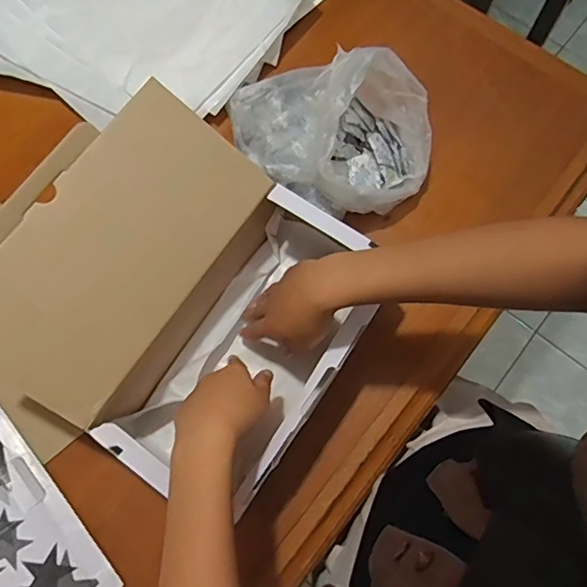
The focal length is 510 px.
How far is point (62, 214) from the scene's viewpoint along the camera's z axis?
439 mm

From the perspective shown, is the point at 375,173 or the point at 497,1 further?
the point at 497,1

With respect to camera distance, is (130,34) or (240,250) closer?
(240,250)

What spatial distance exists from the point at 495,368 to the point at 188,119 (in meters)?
1.017

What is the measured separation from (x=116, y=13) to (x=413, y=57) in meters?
0.386

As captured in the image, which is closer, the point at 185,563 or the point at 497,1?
the point at 185,563

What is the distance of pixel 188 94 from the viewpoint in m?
0.612

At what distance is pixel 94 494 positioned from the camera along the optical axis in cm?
52.3

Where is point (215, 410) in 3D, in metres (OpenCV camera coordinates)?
(-0.056, 0.084, 0.375)

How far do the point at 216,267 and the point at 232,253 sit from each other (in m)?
0.022

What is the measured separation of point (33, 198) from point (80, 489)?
29.2 centimetres

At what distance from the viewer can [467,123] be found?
64.4cm

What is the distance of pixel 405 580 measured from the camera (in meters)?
0.295

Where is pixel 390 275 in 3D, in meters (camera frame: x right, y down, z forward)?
(0.073, -0.014, 0.386)

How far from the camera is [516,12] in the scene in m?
1.498

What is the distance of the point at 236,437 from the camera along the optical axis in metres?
0.371

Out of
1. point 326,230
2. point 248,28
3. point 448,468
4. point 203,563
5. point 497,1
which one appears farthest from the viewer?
point 497,1

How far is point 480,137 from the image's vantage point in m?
0.640

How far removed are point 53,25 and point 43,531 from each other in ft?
1.924

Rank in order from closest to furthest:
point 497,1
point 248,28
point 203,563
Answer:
point 203,563, point 248,28, point 497,1

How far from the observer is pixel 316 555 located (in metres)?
0.508

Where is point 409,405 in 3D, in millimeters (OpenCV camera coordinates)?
(120, 116, 538)

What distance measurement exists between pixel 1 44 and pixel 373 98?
0.462 m
